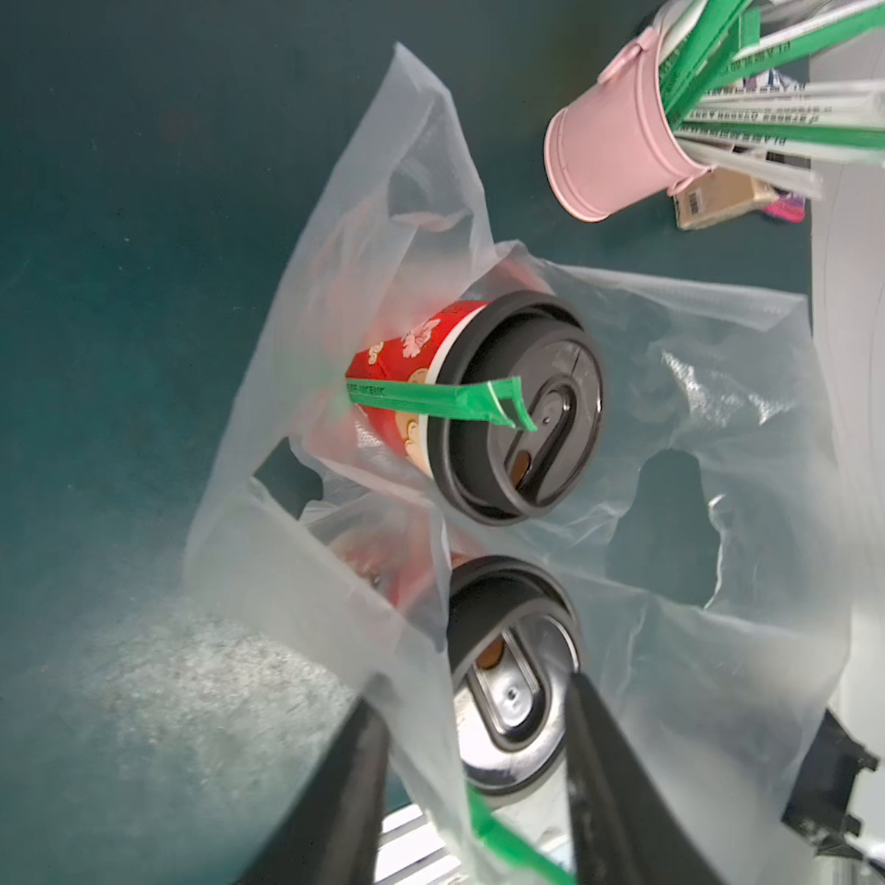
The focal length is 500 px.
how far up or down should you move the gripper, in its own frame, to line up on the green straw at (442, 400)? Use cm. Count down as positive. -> -2.1
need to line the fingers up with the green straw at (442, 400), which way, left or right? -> left
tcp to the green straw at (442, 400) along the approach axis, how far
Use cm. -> 9.2
